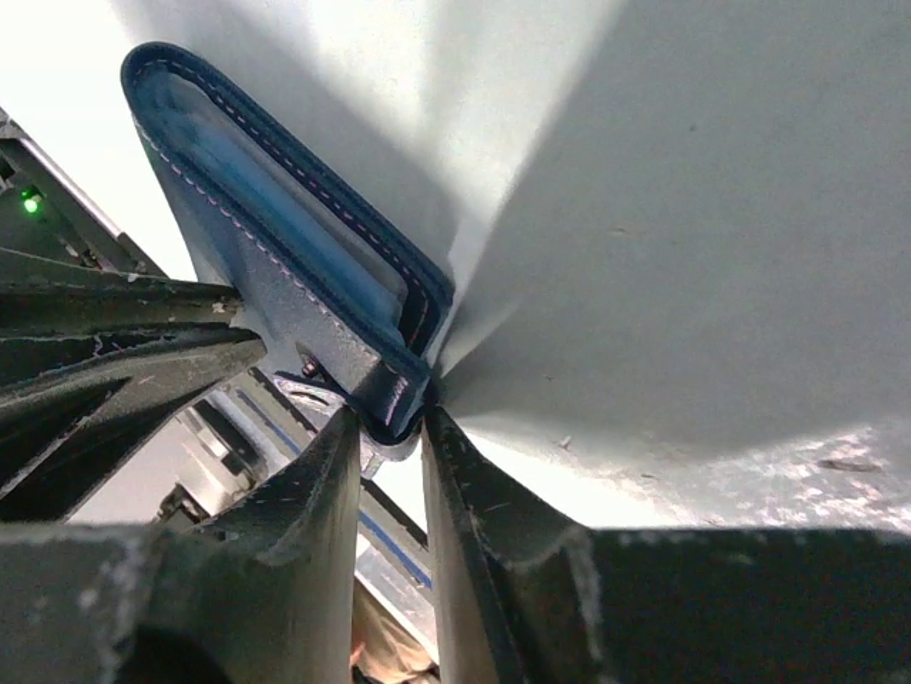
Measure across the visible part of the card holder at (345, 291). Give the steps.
Real size ≈ 6.8 cm
Edge pixels: (134, 119), (430, 384)
Size in pixels = sqrt((430 - 134)^2 + (384 - 119)^2) = 397 px
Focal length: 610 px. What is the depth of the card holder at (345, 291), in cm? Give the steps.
Distance from the camera = focal length * real size / size in pixels = 610 * 6.8 / 397 = 10.4 cm
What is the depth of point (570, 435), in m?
0.109
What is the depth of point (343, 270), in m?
0.104
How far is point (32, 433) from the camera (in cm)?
12.8
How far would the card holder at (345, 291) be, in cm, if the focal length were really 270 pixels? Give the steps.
Distance from the camera = focal length * real size / size in pixels = 270 * 6.8 / 397 = 4.6 cm
